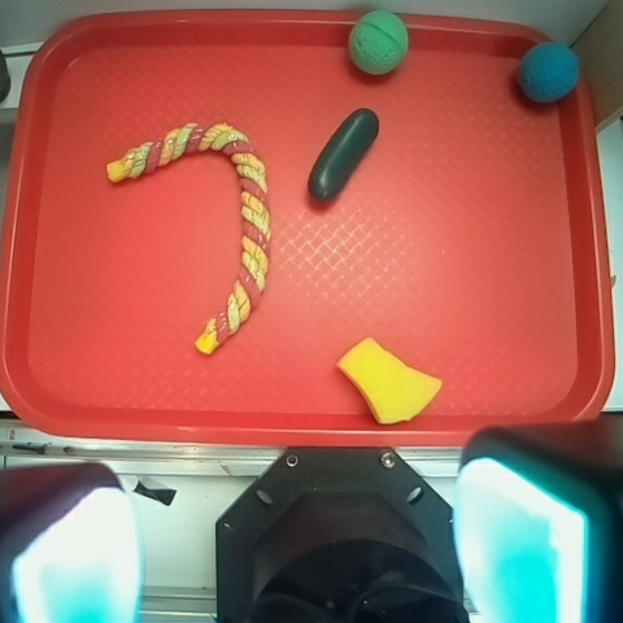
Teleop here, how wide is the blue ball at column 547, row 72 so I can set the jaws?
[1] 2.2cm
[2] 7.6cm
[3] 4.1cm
[3]
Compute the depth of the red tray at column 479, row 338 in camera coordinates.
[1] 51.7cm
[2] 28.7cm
[2]
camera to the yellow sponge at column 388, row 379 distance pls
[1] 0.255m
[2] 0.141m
[1]
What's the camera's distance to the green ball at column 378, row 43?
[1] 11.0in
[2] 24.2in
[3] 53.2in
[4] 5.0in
[1]
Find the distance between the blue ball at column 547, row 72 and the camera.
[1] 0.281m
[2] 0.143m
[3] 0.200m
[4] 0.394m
[1]
